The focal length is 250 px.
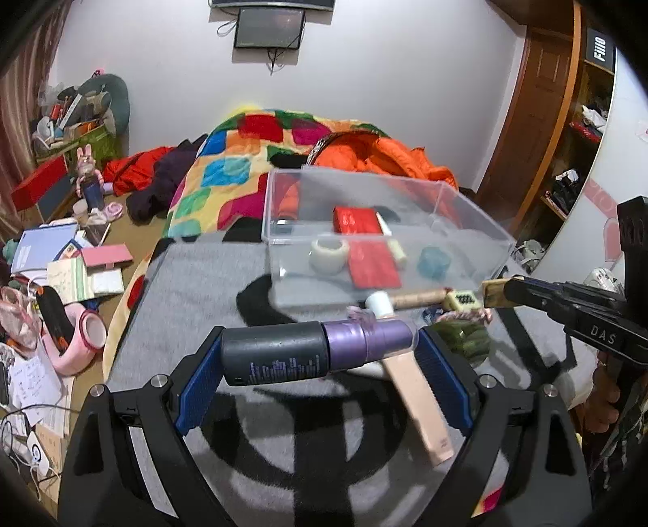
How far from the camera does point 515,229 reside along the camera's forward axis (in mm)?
1163

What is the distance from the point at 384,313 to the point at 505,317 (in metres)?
0.168

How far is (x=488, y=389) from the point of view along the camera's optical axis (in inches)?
2.38

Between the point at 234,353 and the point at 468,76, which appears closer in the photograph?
the point at 234,353

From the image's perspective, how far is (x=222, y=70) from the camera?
1.126m

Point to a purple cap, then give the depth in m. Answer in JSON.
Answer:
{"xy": [349, 345], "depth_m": 0.098}

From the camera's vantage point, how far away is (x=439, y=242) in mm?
195

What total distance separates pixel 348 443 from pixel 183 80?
72.59 inches

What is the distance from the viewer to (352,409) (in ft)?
0.481

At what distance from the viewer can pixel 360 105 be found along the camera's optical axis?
1504 mm

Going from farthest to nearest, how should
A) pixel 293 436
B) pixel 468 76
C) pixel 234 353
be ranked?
pixel 468 76 → pixel 293 436 → pixel 234 353

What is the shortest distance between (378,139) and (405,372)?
1.695 feet

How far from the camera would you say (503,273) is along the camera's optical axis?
0.288 m

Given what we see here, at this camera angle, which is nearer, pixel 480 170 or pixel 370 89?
pixel 370 89

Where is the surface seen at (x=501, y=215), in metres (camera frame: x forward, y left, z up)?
(1.845, -1.633, 0.433)

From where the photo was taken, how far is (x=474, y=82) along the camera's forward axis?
1.384 m

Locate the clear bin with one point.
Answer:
(389, 243)

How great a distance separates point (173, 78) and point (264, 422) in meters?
1.831

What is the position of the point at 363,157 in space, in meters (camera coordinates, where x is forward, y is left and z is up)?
(0.554, -0.092, 0.248)
